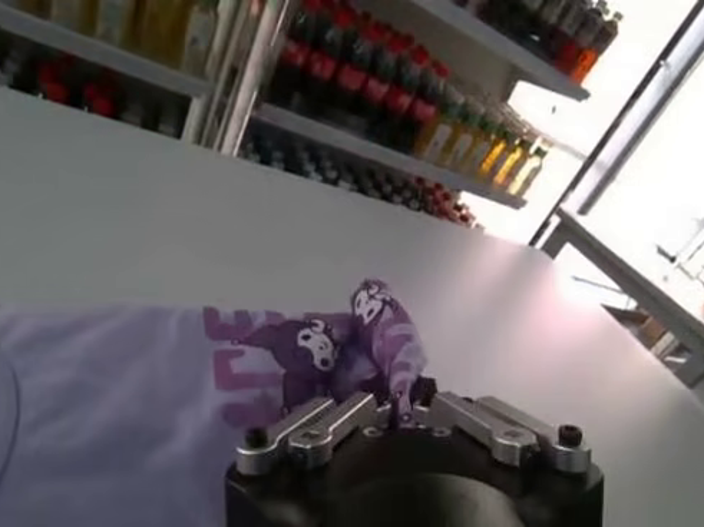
**Question:** Do you have the shirt in sight?
**Answer:** yes

